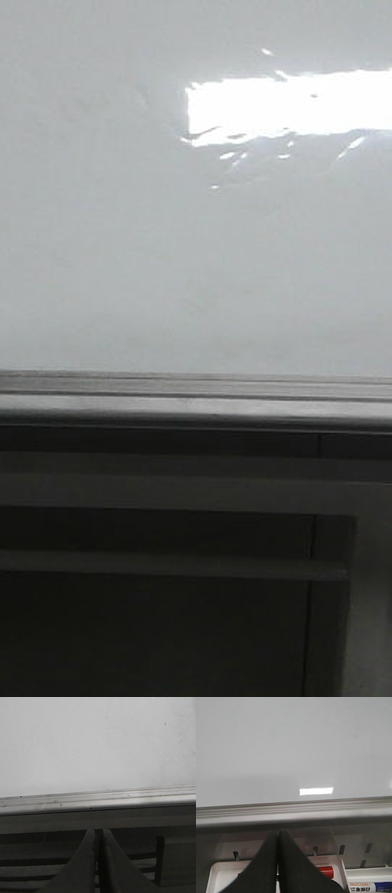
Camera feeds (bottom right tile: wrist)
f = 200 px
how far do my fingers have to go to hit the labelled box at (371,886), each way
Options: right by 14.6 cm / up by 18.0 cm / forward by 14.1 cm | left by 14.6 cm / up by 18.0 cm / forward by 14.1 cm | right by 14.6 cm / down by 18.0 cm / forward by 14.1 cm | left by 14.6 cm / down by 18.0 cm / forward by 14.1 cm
right by 14.6 cm / down by 18.0 cm / forward by 14.1 cm
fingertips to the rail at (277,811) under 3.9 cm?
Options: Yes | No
No
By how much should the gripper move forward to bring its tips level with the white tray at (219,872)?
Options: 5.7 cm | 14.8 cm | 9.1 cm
14.8 cm
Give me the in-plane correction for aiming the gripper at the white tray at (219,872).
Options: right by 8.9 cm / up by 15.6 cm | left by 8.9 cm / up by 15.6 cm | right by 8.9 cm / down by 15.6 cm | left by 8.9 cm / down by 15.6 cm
left by 8.9 cm / down by 15.6 cm
